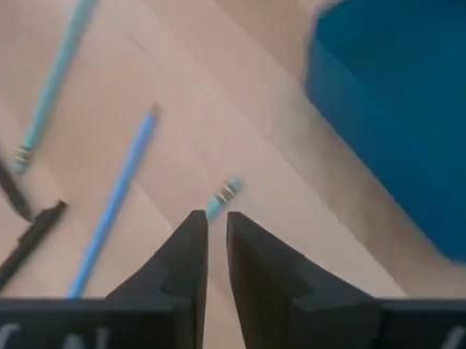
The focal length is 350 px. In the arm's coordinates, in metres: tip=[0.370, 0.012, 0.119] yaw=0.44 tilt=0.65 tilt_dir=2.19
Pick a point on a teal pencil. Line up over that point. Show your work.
Teal pencil: at (85, 4)
Where the gripper would land: (231, 251)
Offset right in the picture ~ -0.120 m
Offset up in the picture ~ 0.208 m
Picture right, in the arm's axes = (cos(yaw), sin(yaw)) = (cos(0.44), sin(0.44)) = (0.905, 0.426)
Picture up, in the arm's axes = (-sin(yaw), cos(yaw)) = (-0.426, 0.905)
Move = offset right * picture right + offset up * picture up = -0.120 * (0.905, 0.426) + 0.208 * (-0.426, 0.905) = (-0.197, 0.137) m
Goal = tip + move = (0.370, 0.012) + (-0.197, 0.137) = (0.173, 0.149) m
Length of the move = sqrt((-0.197)**2 + 0.137**2) = 0.240 m
Lined up already (within 0.02 m)? 0.240 >= 0.02, so no
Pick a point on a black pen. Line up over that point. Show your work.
Black pen: at (47, 219)
Where the gripper would land: (231, 251)
Offset right in the picture ~ -0.128 m
Offset up in the picture ~ 0.022 m
Picture right, in the arm's axes = (cos(yaw), sin(yaw)) = (cos(0.44), sin(0.44)) = (0.905, 0.426)
Picture up, in the arm's axes = (-sin(yaw), cos(yaw)) = (-0.426, 0.905)
Move = offset right * picture right + offset up * picture up = -0.128 * (0.905, 0.426) + 0.022 * (-0.426, 0.905) = (-0.125, -0.035) m
Goal = tip + move = (0.370, 0.012) + (-0.125, -0.035) = (0.245, -0.023) m
Length of the move = sqrt((-0.125)**2 + (-0.035)**2) = 0.130 m
Lined up already (within 0.02 m)? 0.130 >= 0.02, so no
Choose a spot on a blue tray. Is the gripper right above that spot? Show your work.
Blue tray: at (417, 82)
Where the gripper would land: (231, 251)
Offset right in the picture ~ 0.139 m
Offset up in the picture ~ 0.121 m
Picture right, in the arm's axes = (cos(yaw), sin(yaw)) = (cos(0.44), sin(0.44)) = (0.905, 0.426)
Picture up, in the arm's axes = (-sin(yaw), cos(yaw)) = (-0.426, 0.905)
Move = offset right * picture right + offset up * picture up = 0.139 * (0.905, 0.426) + 0.121 * (-0.426, 0.905) = (0.074, 0.169) m
Goal = tip + move = (0.370, 0.012) + (0.074, 0.169) = (0.444, 0.181) m
Length of the move = sqrt(0.074**2 + 0.169**2) = 0.184 m
Lined up (within 0.02 m)? 0.184 >= 0.02, so no
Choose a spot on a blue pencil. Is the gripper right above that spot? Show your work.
Blue pencil: at (137, 150)
Where the gripper would land: (231, 251)
Offset right in the picture ~ -0.067 m
Offset up in the picture ~ 0.074 m
Picture right, in the arm's axes = (cos(yaw), sin(yaw)) = (cos(0.44), sin(0.44)) = (0.905, 0.426)
Picture up, in the arm's axes = (-sin(yaw), cos(yaw)) = (-0.426, 0.905)
Move = offset right * picture right + offset up * picture up = -0.067 * (0.905, 0.426) + 0.074 * (-0.426, 0.905) = (-0.092, 0.038) m
Goal = tip + move = (0.370, 0.012) + (-0.092, 0.038) = (0.278, 0.050) m
Length of the move = sqrt((-0.092)**2 + 0.038**2) = 0.100 m
Lined up (within 0.02 m)? 0.100 >= 0.02, so no
